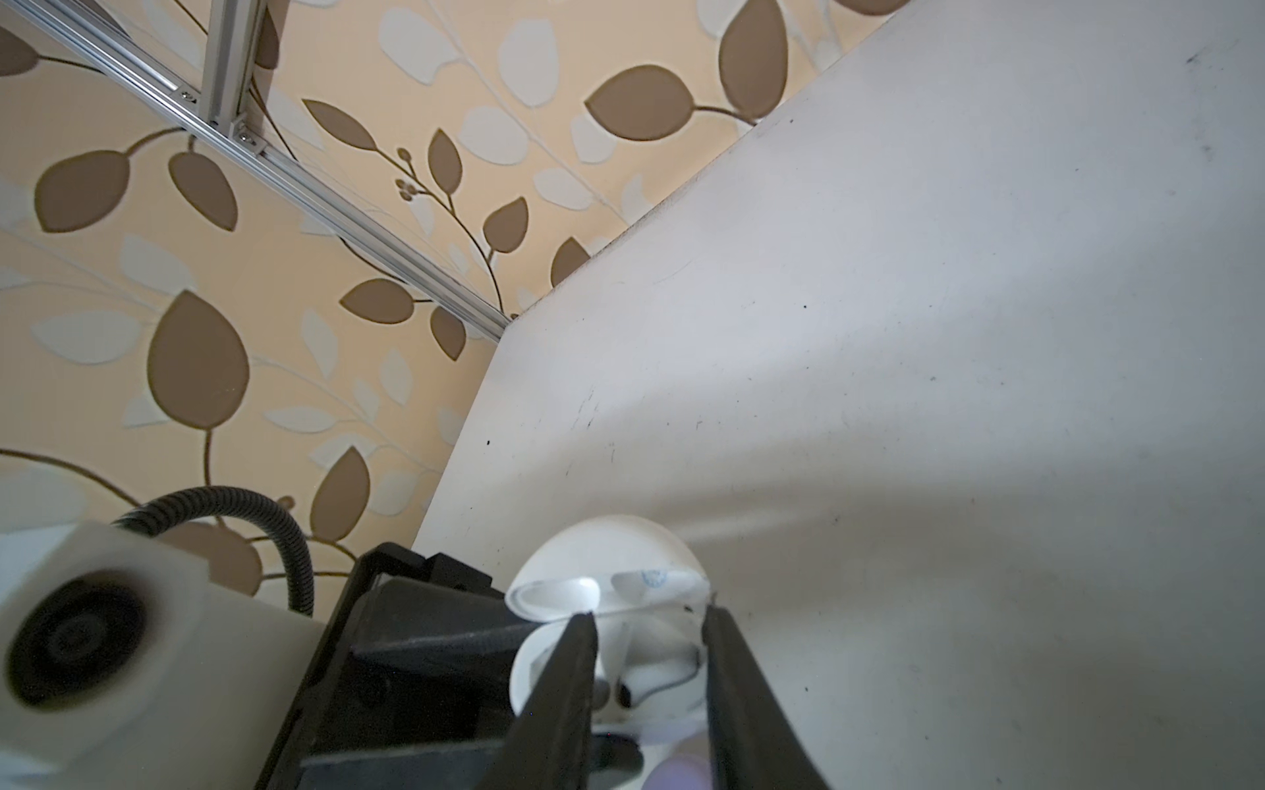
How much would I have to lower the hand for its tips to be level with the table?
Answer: 0.108 m.
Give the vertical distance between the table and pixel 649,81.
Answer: 0.090 m.
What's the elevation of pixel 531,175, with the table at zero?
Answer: 0.114 m.
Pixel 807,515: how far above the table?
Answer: 0.000 m.
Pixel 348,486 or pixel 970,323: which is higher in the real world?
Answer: Pixel 348,486.
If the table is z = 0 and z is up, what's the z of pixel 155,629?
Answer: 0.179 m.
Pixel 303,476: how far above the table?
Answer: 0.130 m.
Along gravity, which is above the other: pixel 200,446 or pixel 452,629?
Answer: Pixel 200,446.
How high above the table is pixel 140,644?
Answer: 0.180 m.
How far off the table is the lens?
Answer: 0.182 m.
